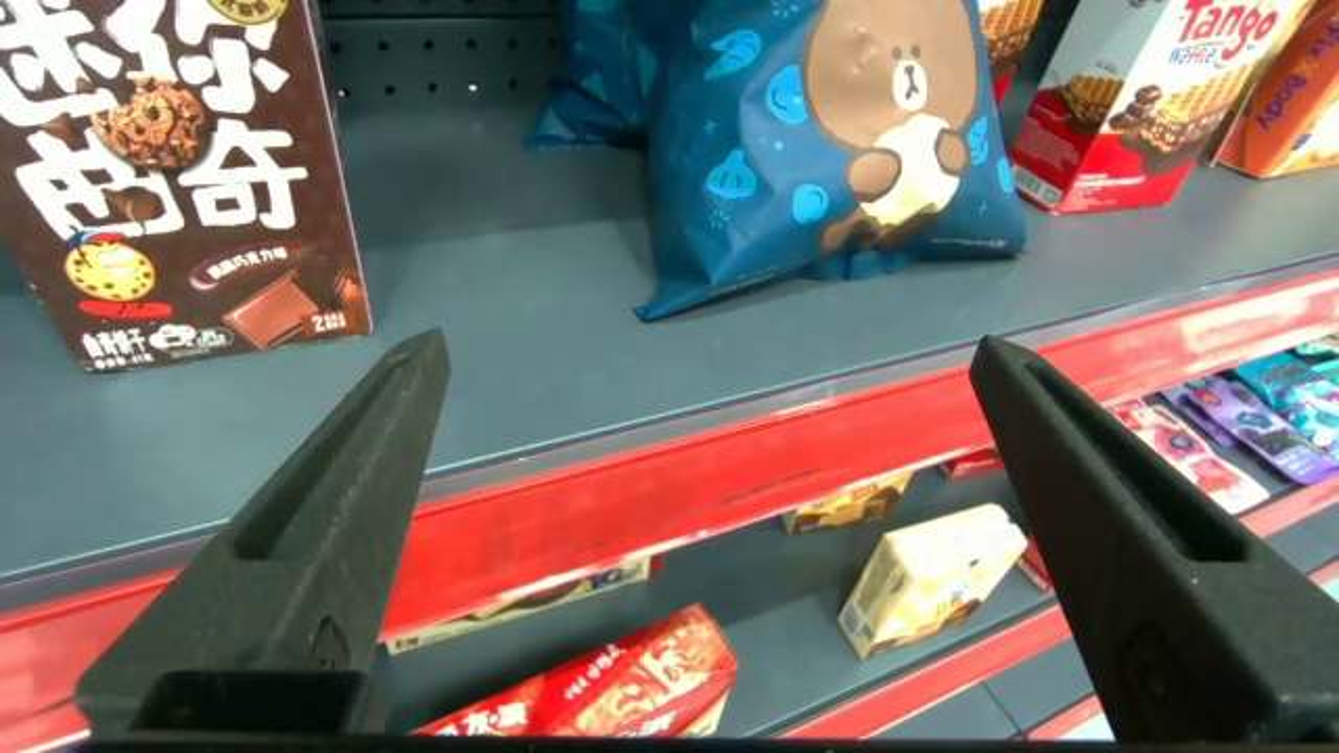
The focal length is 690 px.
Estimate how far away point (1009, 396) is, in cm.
11.0
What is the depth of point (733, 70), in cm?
25.7
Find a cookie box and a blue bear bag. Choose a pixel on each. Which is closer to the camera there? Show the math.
Cookie box: at (170, 170), depth ≈ 19.2 cm
Blue bear bag: at (840, 145), depth ≈ 26.0 cm
Compare the depths: 19.2 < 26.0
Closer: cookie box
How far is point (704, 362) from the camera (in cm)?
25.7
